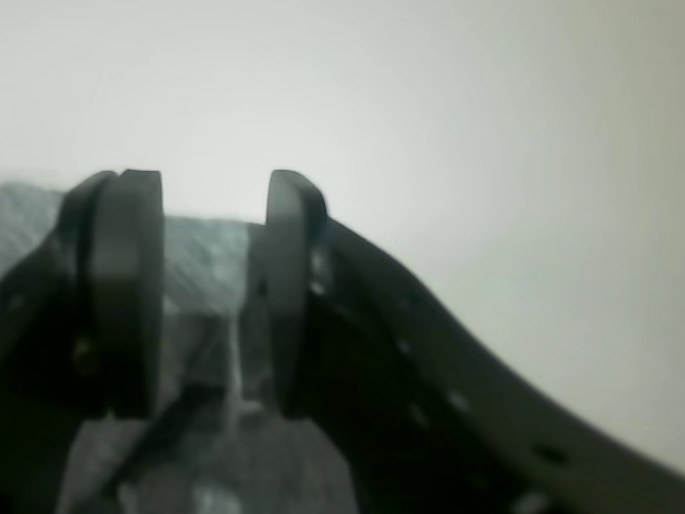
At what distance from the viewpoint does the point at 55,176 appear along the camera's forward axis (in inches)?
5.86

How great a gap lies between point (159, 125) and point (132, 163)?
1.3cm

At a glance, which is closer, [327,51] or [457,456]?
[457,456]

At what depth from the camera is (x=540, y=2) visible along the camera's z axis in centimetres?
18.0

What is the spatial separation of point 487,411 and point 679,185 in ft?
0.493

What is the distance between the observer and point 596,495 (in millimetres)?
53

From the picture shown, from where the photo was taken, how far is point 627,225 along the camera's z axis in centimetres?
18.1

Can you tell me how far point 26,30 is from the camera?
0.487 feet

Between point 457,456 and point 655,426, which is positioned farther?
point 655,426

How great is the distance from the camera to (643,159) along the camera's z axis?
0.602ft

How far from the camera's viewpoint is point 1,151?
14.6 centimetres

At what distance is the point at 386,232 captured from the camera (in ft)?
0.548

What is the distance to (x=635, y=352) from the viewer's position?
0.589ft

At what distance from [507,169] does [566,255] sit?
0.097 feet

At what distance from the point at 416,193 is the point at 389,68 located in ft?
0.120

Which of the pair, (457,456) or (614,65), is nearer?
(457,456)

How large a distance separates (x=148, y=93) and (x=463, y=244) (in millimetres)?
98

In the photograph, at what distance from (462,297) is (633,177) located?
2.41 inches

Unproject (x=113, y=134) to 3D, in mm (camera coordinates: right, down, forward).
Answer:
(-63, -34, 152)

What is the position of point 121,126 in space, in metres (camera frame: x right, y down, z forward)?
(-0.061, -0.036, 0.153)

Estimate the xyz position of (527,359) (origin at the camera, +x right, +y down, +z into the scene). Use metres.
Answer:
(0.050, 0.028, 0.173)
